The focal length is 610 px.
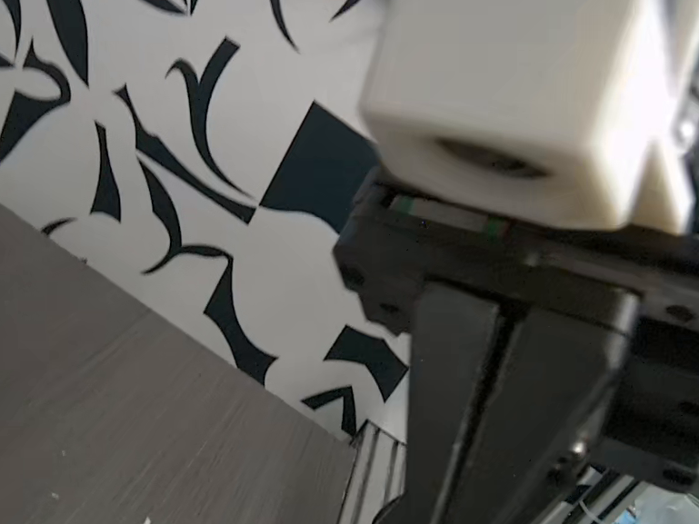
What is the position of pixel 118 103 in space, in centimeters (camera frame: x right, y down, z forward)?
(-28.0, -17.7, 75.5)

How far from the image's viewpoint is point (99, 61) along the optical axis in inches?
29.41

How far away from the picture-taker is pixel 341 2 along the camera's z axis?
0.688m

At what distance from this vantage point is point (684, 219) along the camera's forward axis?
0.129 m

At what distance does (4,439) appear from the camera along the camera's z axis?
1.519ft

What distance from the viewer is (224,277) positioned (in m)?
0.782

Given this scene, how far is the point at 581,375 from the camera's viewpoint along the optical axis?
12.1cm

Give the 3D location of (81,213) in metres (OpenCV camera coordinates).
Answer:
(-0.348, -0.056, 0.794)

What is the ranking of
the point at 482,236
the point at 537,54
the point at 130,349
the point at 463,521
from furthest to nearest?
the point at 130,349, the point at 482,236, the point at 463,521, the point at 537,54

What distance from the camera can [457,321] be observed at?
13.3cm

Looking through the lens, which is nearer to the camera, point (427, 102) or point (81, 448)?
point (427, 102)

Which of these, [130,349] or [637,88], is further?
[130,349]

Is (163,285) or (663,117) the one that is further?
(163,285)

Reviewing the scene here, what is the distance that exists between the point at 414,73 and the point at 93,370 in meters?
0.582

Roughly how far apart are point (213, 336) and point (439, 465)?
709 millimetres

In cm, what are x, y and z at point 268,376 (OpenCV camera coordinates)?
(-10.8, 14.5, 80.4)

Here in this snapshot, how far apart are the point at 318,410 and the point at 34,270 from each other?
38.1cm

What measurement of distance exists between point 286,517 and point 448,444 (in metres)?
0.491

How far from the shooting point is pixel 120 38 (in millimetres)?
737

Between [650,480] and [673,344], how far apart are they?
1.67 inches

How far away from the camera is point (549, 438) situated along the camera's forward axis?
11.9 cm

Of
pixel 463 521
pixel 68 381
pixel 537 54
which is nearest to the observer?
pixel 537 54

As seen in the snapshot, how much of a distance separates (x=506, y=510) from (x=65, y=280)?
664mm
